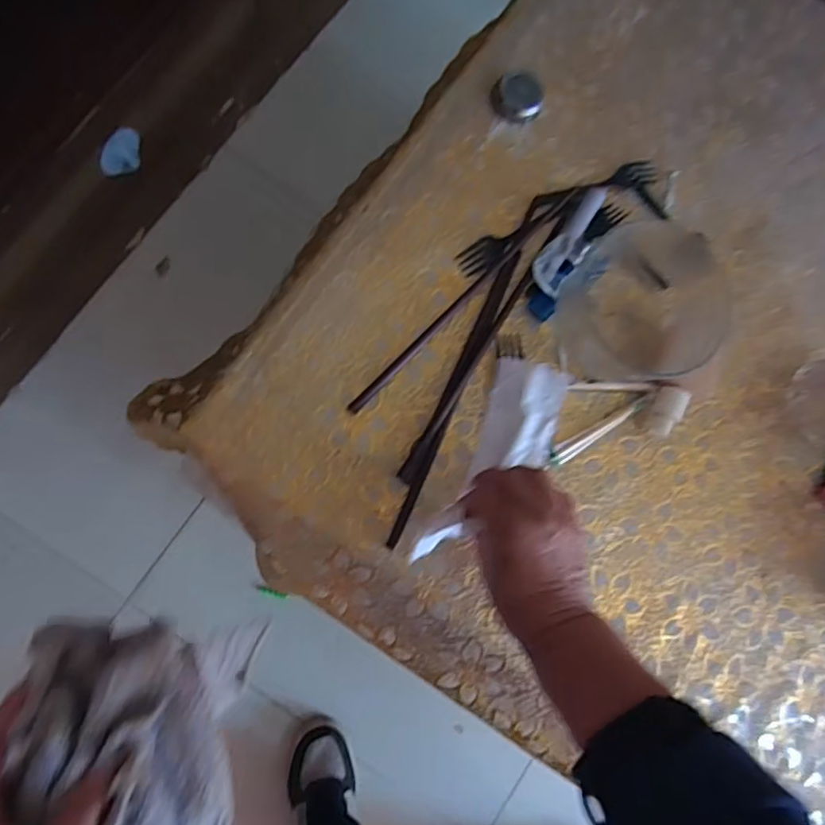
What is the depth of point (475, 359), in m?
0.439
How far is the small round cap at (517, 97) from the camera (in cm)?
47.6
